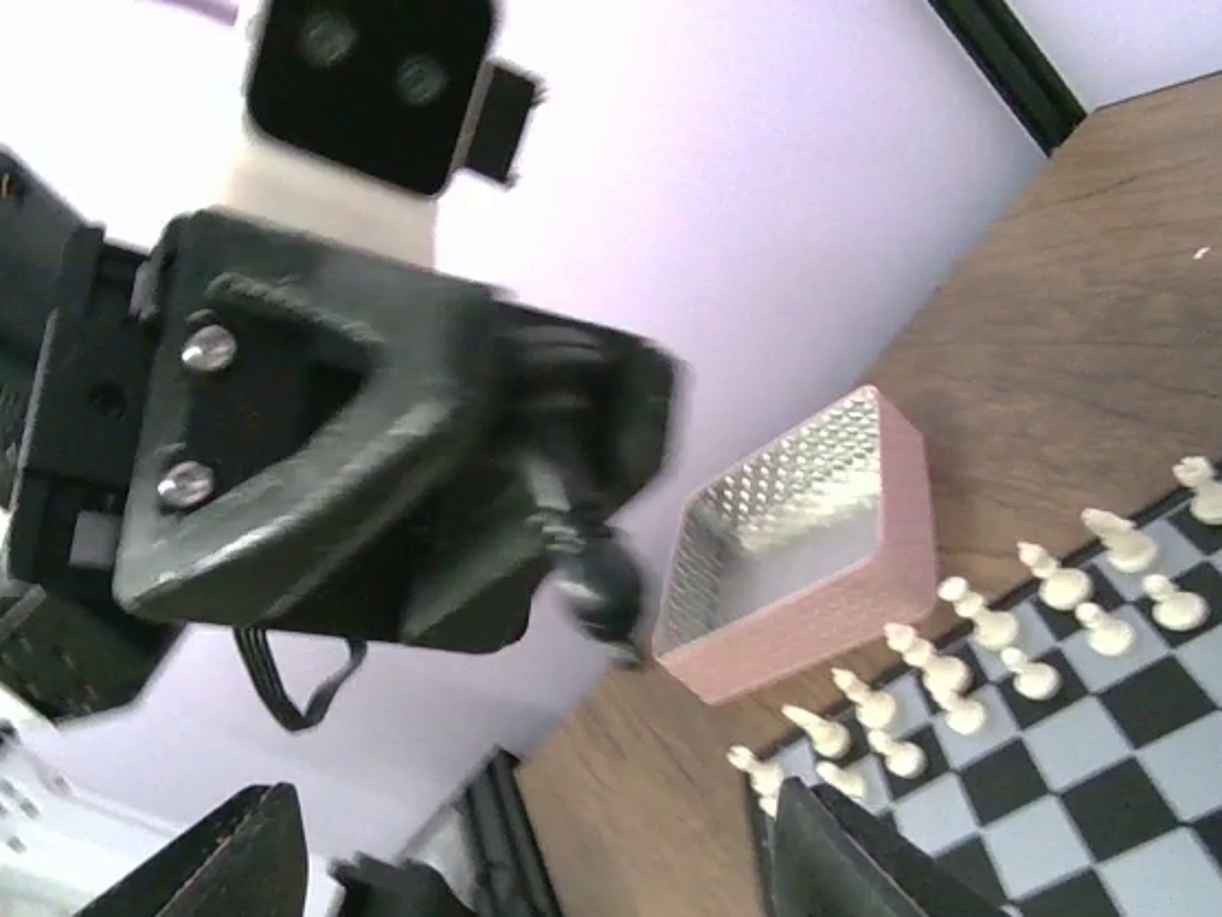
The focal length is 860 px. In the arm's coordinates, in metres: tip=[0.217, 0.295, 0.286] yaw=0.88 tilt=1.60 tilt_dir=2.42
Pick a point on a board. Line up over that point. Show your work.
Board: pixel (1078, 812)
Where the gripper would land: below the picture
Gap right in the picture ≈ 0.030 m
Gap up in the picture ≈ 0.176 m
Picture right, in the arm's axes = (cos(yaw), sin(yaw)) = (cos(0.88), sin(0.88)) = (0.637, 0.771)
Picture up, in the arm's axes = (-sin(yaw), cos(yaw)) = (-0.771, 0.637)
Move = gap right × picture right + gap up × picture up = 0.030 × (0.637, 0.771) + 0.176 × (-0.771, 0.637) = (-0.117, 0.135) m
Goal = tip + move = (0.217, 0.295) + (-0.117, 0.135) = (0.100, 0.430) m
Distance to move = √((-0.117)² + 0.135²) = 0.179 m
Lined up before moving (within 0.02 m)? 0.179 ≥ 0.02, so no
